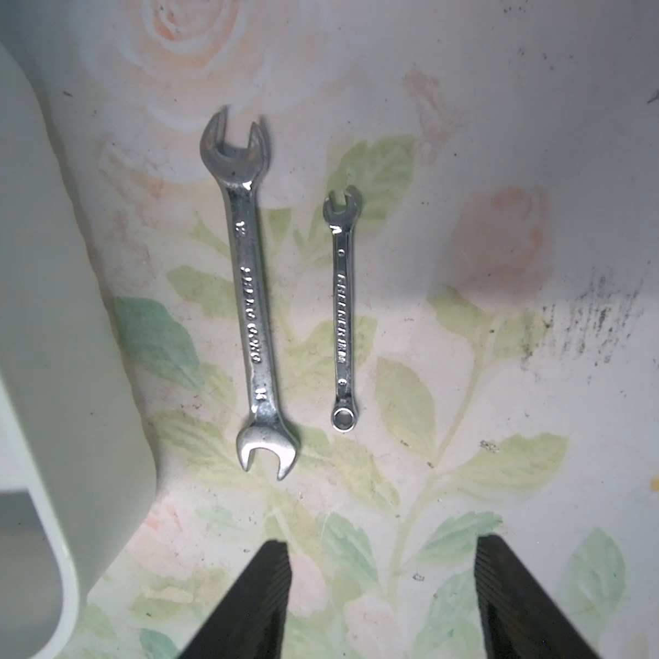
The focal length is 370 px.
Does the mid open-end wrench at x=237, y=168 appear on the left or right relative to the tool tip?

left

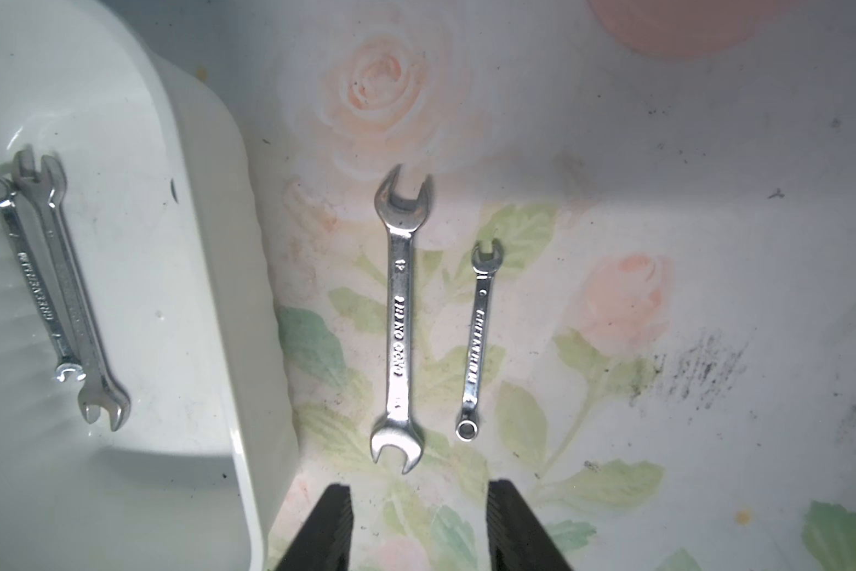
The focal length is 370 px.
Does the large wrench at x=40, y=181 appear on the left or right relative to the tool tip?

left

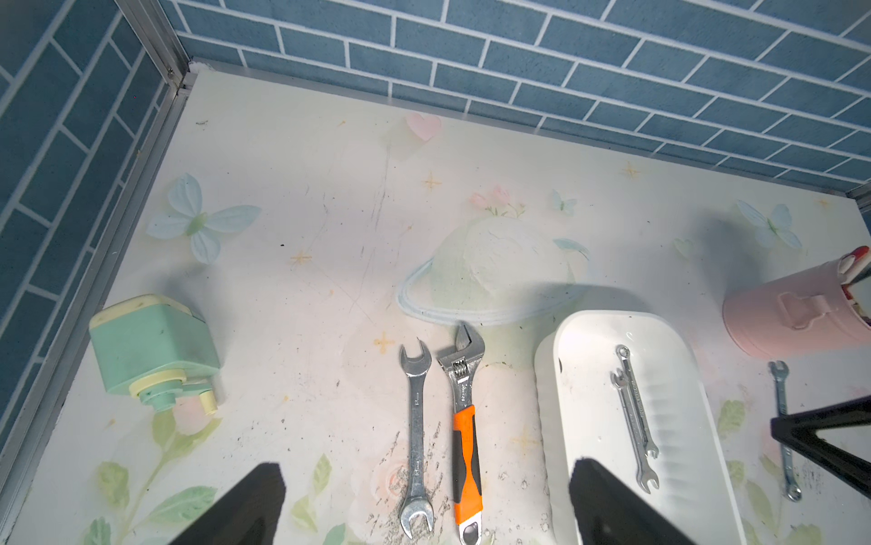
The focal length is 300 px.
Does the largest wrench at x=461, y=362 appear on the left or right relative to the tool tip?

right

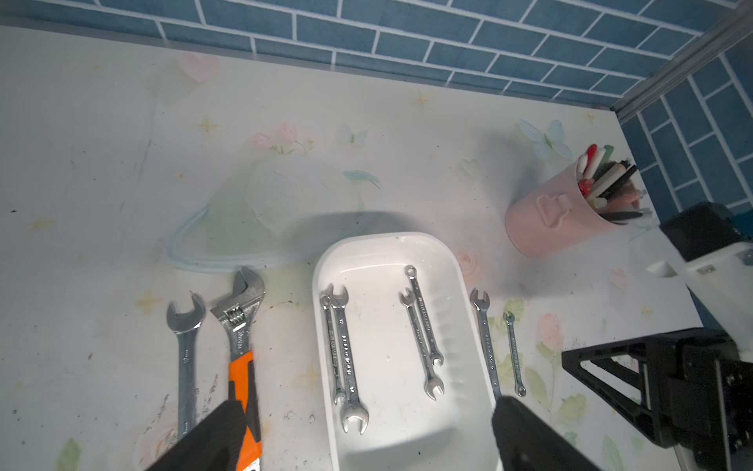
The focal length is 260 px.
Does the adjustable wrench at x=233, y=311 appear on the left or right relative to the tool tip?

left

